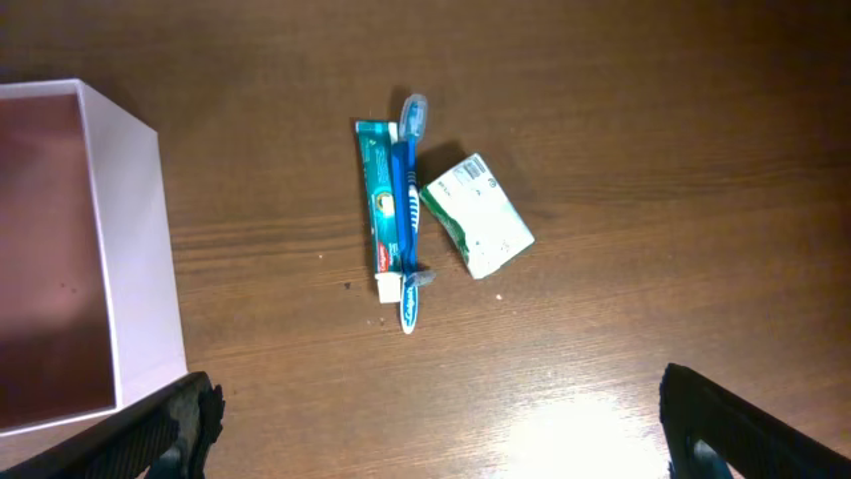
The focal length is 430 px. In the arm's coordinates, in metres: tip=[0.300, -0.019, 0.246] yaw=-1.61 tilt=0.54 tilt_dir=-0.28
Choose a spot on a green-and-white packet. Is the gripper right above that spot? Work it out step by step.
Green-and-white packet: at (466, 198)
Going straight down, the gripper lands at: (377, 311)
Offset right in the image ≈ 0.065 m
Offset up in the image ≈ 0.088 m
Image right, in the arm's axes = (cos(yaw), sin(yaw)) = (cos(-1.61), sin(-1.61)) = (-0.039, -0.999)
Image up, in the arm's axes = (-sin(yaw), cos(yaw)) = (0.999, -0.039)
Move = offset right × image right + offset up × image up = 0.065 × (-0.039, -0.999) + 0.088 × (0.999, -0.039) = (0.085, -0.068) m
Target = tip + move = (0.300, -0.019) + (0.085, -0.068) = (0.385, -0.087) m
Distance to move = √(0.085² + (-0.068)²) = 0.109 m
Lined up (within 0.02 m)? 0.109 ≥ 0.02, so no
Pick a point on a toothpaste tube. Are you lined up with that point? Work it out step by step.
Toothpaste tube: at (376, 132)
Going straight down, the gripper lands at: (377, 311)
Offset right in the image ≈ -0.004 m
Offset up in the image ≈ 0.145 m
Image right, in the arm's axes = (cos(yaw), sin(yaw)) = (cos(-1.61), sin(-1.61)) = (-0.039, -0.999)
Image up, in the arm's axes = (-sin(yaw), cos(yaw)) = (0.999, -0.039)
Move = offset right × image right + offset up × image up = -0.004 × (-0.039, -0.999) + 0.145 × (0.999, -0.039) = (0.145, -0.002) m
Target = tip + move = (0.300, -0.019) + (0.145, -0.002) = (0.445, -0.021) m
Distance to move = √(0.145² + (-0.002)²) = 0.145 m
Lined up (within 0.02 m)? 0.145 ≥ 0.02, so no
